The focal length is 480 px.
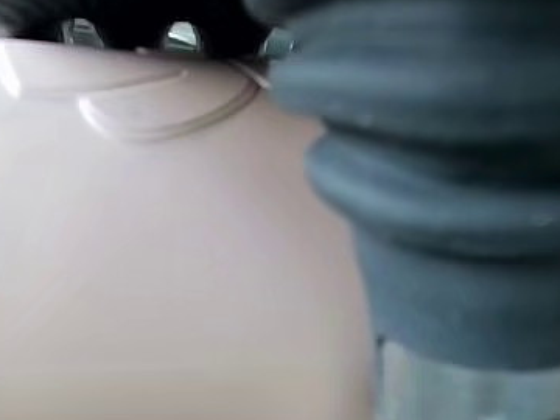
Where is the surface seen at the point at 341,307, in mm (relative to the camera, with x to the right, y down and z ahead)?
(9, 14, 70)

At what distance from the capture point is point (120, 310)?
0.06 metres

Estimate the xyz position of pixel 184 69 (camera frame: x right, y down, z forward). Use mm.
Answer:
(-15, -21, 76)

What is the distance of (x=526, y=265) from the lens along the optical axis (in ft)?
0.18

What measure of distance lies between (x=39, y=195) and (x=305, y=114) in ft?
0.12

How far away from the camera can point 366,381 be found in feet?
0.24

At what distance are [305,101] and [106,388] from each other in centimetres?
4.5

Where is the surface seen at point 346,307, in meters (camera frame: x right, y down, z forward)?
(0.009, 0.014, 0.070)

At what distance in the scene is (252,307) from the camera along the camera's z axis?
0.07 meters

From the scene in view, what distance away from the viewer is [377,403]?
0.07 m

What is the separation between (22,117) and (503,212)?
0.06 metres

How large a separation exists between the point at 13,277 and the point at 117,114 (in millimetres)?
27

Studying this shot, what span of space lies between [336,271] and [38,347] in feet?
0.14

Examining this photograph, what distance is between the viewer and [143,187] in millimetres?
65

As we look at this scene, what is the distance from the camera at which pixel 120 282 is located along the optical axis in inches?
2.41

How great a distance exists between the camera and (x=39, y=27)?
7.9 cm

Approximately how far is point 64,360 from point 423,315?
0.05 metres

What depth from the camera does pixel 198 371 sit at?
0.211 ft
